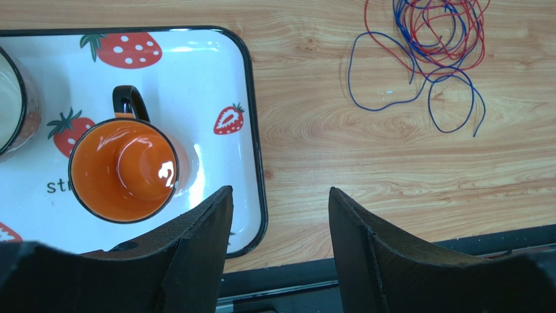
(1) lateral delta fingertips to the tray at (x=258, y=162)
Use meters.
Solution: Left: 0.028 m.
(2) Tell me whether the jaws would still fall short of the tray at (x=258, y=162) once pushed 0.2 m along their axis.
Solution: No.
